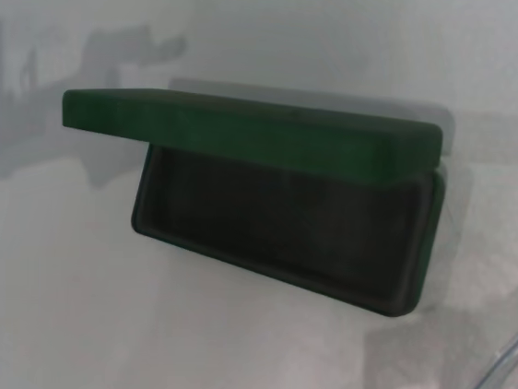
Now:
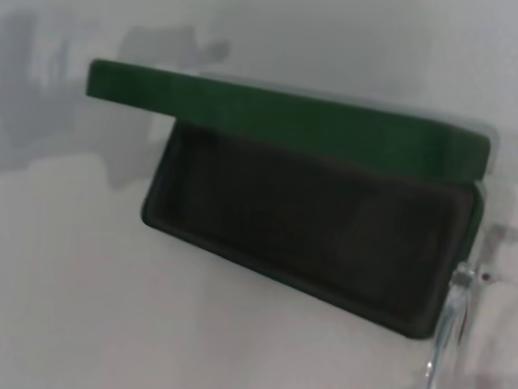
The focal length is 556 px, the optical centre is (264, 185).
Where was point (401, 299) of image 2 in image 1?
[378, 281]
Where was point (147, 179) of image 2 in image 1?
[133, 187]
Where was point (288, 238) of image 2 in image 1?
[270, 233]
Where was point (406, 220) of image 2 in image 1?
[375, 207]
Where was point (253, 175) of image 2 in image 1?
[231, 176]
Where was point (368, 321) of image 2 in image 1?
[350, 303]
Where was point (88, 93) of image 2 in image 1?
[63, 124]
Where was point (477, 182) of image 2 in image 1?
[436, 168]
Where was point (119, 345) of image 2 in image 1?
[129, 346]
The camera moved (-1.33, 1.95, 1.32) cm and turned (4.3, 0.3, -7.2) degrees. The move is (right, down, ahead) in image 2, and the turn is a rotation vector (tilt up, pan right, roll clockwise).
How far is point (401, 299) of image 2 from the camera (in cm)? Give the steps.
Match in image 1: (378, 281)
Lens distortion: small
Corrected for the turn = (378, 281) rotated by (-4.3, -0.3, 7.2) degrees = (361, 338)
Shift in x = 361 - 401 = -40 px
Pixels from centre = 361 - 264 = 97 px
Depth = (focal length * move right - pixels from centre * move ahead) / shift = (556 * (-1.33) - 97 * 1.32) / (-40) = (-739.48 - 128.04) / (-40) = -867.52 / (-40) = 21.7 cm
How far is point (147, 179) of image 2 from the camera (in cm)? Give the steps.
Match in image 1: (133, 187)
Lens distortion: small
Corrected for the turn = (133, 187) rotated by (-4.3, -0.3, 7.2) degrees = (128, 212)
Shift in y = 212 - 179 = 33 px
Pixels from centre = 212 - 185 = 27 px
Depth = (focal length * move down - pixels from centre * move ahead) / shift = (556 * 1.95 - 27 * 1.32) / 33 = (1084.2 - 35.64) / 33 = 1048.56 / 33 = 31.8 cm
